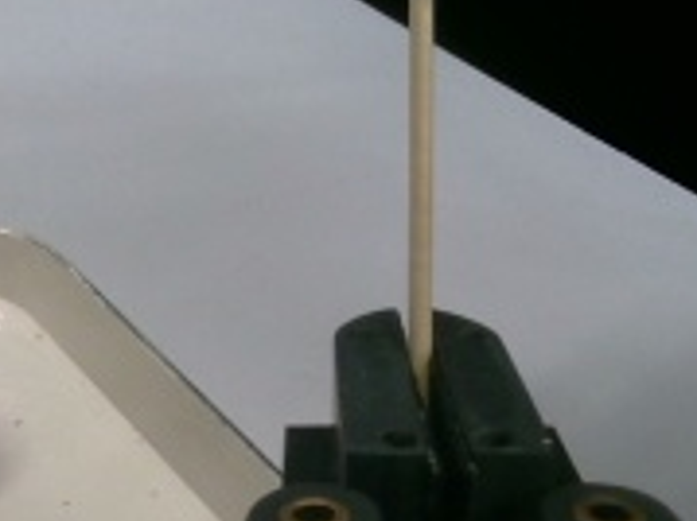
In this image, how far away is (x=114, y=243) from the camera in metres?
0.259

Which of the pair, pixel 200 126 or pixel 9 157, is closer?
pixel 9 157

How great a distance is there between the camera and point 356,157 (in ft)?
1.178

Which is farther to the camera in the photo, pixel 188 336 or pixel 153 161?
pixel 153 161

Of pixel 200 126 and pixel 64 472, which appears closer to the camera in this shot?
pixel 64 472

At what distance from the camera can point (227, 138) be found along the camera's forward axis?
1.116 feet

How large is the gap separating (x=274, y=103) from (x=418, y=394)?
1.005ft

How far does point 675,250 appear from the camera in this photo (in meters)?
0.377

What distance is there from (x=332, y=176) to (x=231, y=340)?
119 millimetres

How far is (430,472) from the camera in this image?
8.0cm

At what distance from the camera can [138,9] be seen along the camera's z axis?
17.00 inches

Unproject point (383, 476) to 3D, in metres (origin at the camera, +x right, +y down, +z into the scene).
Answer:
(0.003, 0.020, 0.078)

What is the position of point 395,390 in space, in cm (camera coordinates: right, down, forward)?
(0.5, 1.4, 9.0)

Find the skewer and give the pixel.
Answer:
[422,103]

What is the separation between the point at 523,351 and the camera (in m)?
0.275

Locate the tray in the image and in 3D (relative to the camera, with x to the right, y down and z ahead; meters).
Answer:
(79, 285), at (-0.067, 0.006, 0.207)

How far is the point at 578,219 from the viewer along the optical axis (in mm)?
375

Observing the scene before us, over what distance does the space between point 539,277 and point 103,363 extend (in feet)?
0.583

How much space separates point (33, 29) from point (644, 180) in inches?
11.89
